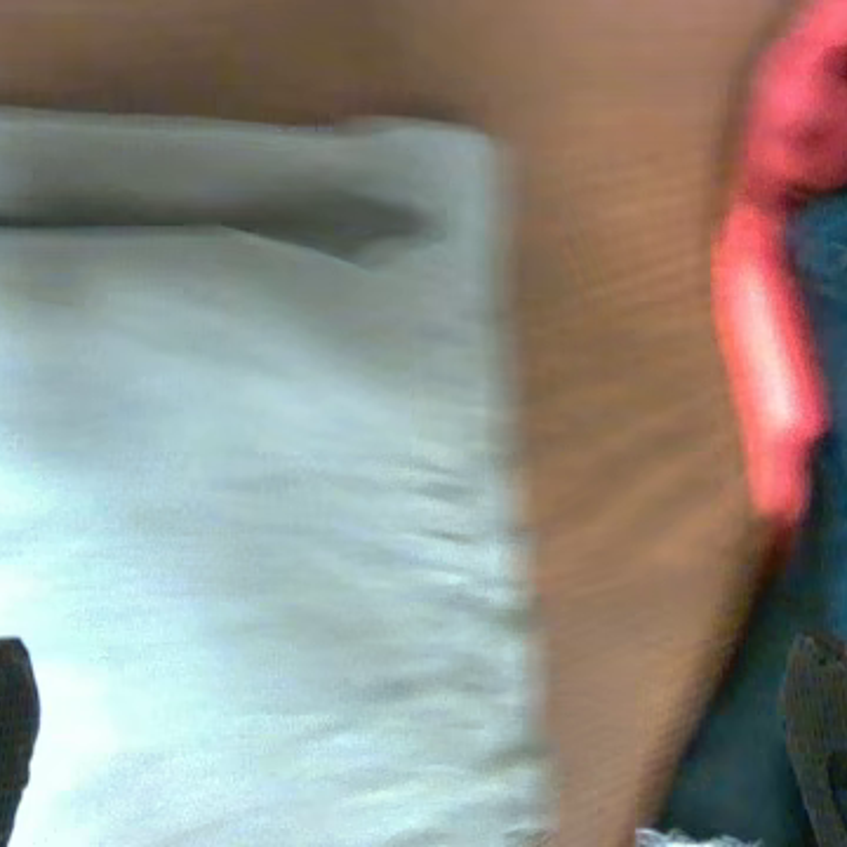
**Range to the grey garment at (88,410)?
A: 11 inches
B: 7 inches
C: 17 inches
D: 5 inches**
B

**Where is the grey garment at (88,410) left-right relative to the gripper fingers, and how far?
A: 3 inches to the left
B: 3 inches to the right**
A

